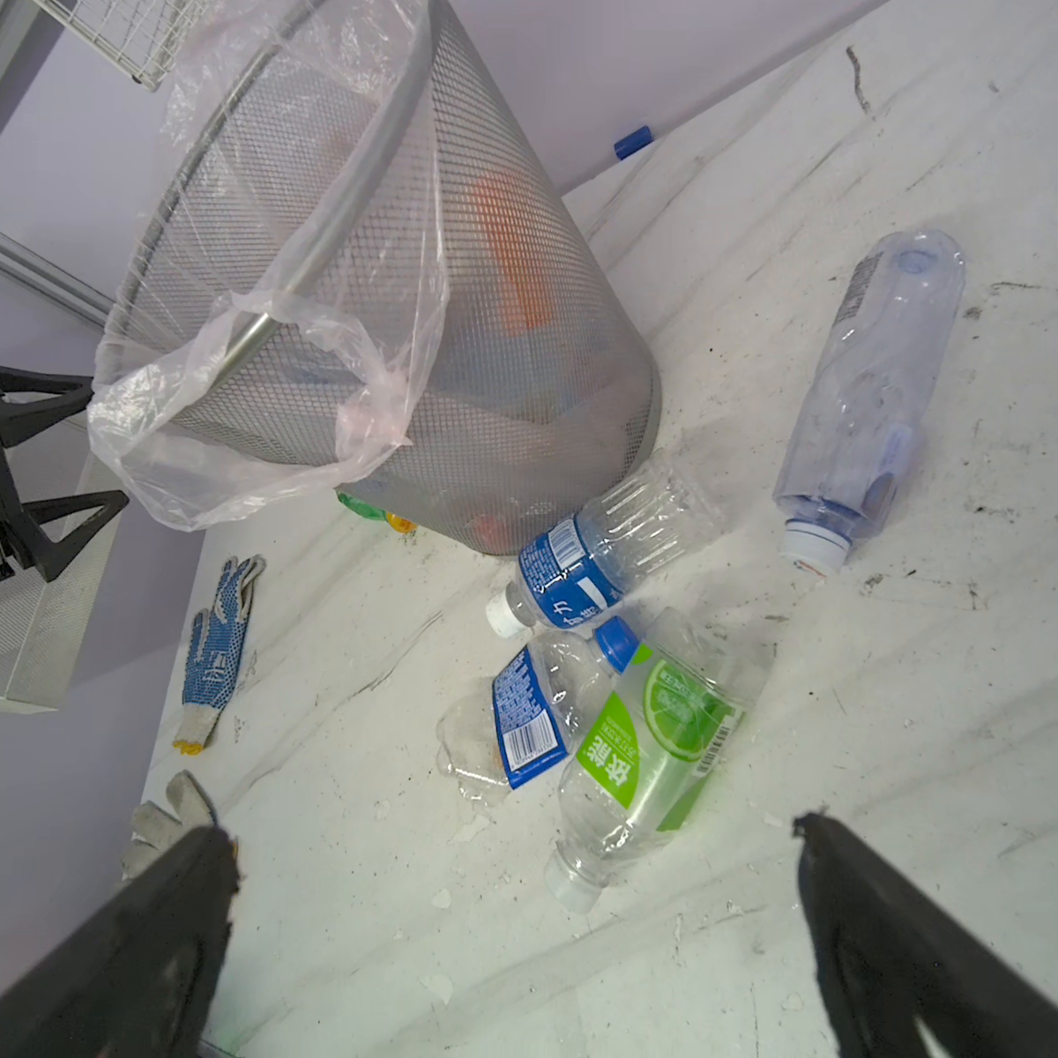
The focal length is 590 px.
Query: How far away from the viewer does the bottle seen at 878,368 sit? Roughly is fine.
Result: Around 12 in.
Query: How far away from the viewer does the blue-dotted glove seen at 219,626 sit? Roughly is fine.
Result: Around 28 in.
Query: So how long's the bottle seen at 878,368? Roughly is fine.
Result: Roughly 7 in.
